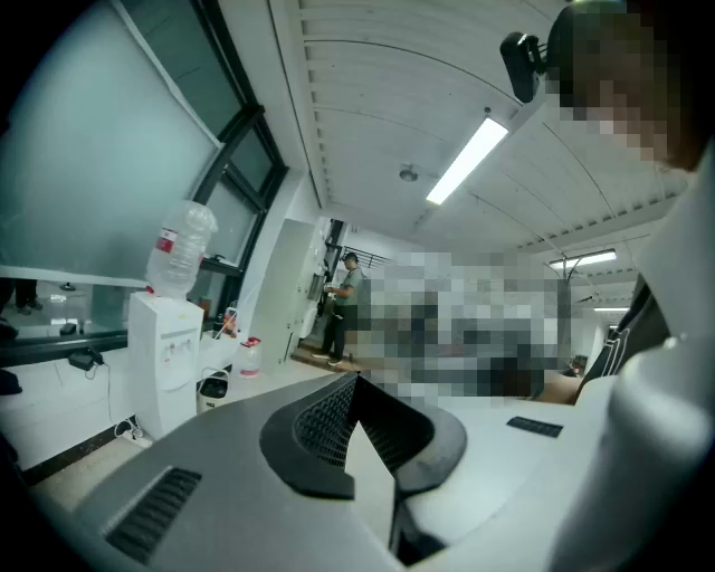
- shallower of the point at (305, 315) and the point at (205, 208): The point at (205, 208)
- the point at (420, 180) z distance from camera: 2.04 metres
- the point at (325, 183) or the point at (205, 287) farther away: The point at (325, 183)
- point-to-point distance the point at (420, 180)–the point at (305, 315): 2.63 metres
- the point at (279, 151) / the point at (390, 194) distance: 1.78 metres
